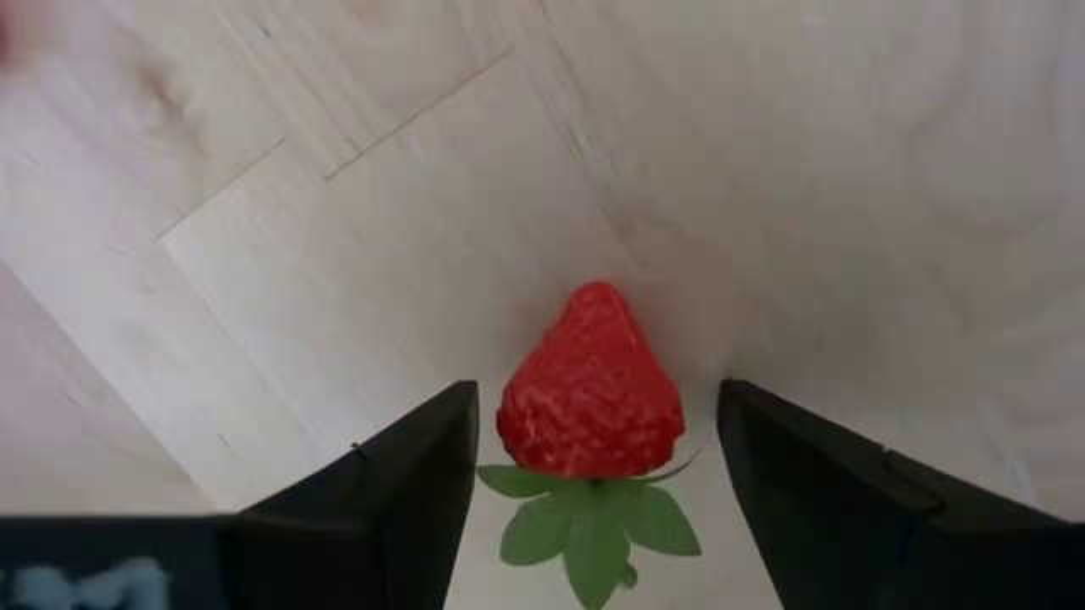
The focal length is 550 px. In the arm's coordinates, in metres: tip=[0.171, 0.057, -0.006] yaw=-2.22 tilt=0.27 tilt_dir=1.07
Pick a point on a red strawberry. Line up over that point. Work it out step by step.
Red strawberry: at (589, 414)
Spot straight below the gripper: (598, 401)
Error right in the picture ≈ 0.001 m
Error up in the picture ≈ 0.007 m (measured in the arm's xy plane; from this camera angle, the point appears below the landing spot)
Picture right, in the arm's axes = (cos(yaw), sin(yaw)) = (cos(-2.22), sin(-2.22)) = (-0.605, -0.797)
Picture up, in the arm's axes = (-sin(yaw), cos(yaw)) = (0.797, -0.605)
Move = error right · picture right + error up · picture up = 0.001 · (-0.605, -0.797) + 0.007 · (0.797, -0.605) = (0.005, -0.005) m
Goal = tip + move = (0.171, 0.057) + (0.005, -0.005) = (0.176, 0.052) m
Distance to move = √(0.005² + (-0.005)²) = 0.007 m
Lined up before moving (within 0.02 m)? 0.007 < 0.02, so yes
